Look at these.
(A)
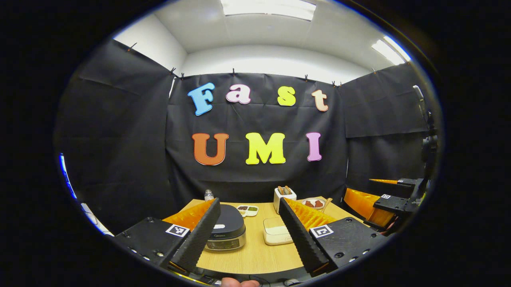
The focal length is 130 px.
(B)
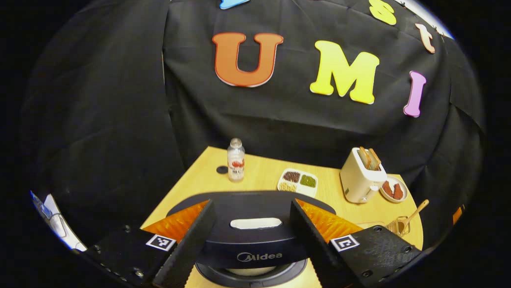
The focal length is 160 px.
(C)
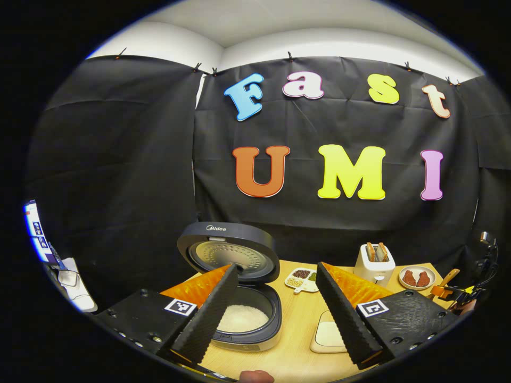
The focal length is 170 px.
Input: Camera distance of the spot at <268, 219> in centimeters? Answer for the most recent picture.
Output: Roughly 88.9 cm from the viewpoint.
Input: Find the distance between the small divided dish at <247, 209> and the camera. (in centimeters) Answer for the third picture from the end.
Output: 77.5 cm, roughly.
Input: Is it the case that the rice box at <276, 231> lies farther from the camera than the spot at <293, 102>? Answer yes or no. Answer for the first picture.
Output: no
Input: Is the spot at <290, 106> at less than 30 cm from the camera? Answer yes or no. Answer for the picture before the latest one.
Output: no
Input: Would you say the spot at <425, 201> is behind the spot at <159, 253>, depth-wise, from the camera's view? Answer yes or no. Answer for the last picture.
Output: no
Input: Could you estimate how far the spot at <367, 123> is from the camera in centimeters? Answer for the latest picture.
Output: The spot at <367, 123> sits about 65.4 cm away.
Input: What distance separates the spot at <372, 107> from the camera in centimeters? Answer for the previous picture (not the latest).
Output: It's roughly 60.0 cm from the lens.
